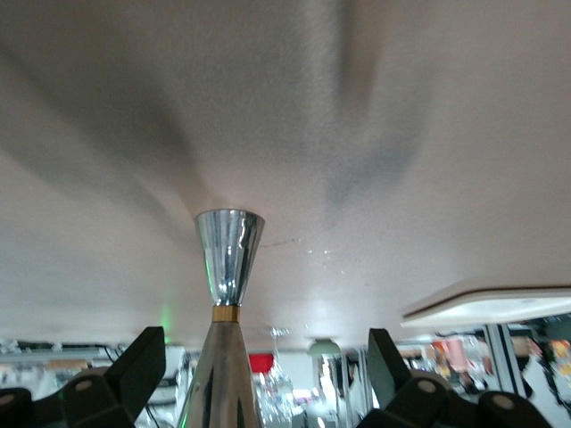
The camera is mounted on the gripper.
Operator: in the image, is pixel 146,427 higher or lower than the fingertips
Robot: lower
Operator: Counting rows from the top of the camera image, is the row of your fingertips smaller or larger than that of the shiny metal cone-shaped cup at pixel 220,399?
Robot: smaller
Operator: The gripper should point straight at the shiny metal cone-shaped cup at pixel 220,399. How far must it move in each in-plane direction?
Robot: left 20 mm, down 18 mm
